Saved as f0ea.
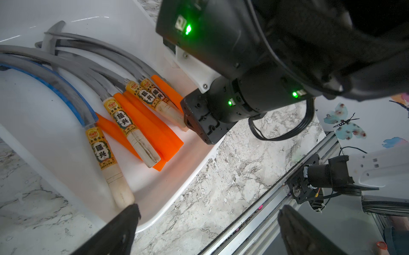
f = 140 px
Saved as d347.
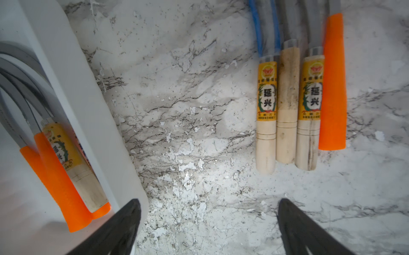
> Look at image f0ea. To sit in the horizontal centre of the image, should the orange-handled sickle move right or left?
right
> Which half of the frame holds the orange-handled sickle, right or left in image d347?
right
